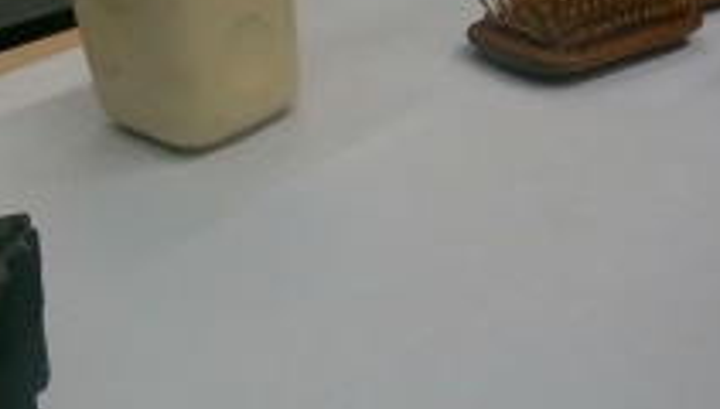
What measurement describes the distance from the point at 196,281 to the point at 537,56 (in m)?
0.222

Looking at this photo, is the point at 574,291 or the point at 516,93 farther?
the point at 516,93

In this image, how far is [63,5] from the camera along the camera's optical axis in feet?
5.945

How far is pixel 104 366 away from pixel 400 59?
268 mm

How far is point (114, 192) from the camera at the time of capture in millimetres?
315

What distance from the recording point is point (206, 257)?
0.273m

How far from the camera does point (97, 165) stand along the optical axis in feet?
1.102

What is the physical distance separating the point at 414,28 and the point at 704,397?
1.061 feet

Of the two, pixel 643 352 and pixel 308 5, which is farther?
pixel 308 5

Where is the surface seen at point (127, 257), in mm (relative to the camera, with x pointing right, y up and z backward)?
(-87, -20, -274)

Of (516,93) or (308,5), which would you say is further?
(308,5)

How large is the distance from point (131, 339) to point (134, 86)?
0.465 feet

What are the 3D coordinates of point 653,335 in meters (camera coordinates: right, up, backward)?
(0.090, -0.041, -0.230)

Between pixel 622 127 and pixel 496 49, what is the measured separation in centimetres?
8.9

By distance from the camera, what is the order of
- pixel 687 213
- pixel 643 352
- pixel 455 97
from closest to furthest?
pixel 643 352, pixel 687 213, pixel 455 97

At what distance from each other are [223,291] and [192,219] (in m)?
0.050

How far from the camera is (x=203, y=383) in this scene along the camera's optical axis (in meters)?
0.218

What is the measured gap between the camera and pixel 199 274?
0.864 ft

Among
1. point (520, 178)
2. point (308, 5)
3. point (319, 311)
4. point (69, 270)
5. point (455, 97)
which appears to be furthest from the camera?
point (308, 5)

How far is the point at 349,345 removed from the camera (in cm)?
23.0

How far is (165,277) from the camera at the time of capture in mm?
263

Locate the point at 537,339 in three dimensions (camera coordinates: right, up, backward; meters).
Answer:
(0.055, -0.042, -0.230)

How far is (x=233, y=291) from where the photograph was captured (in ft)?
0.837
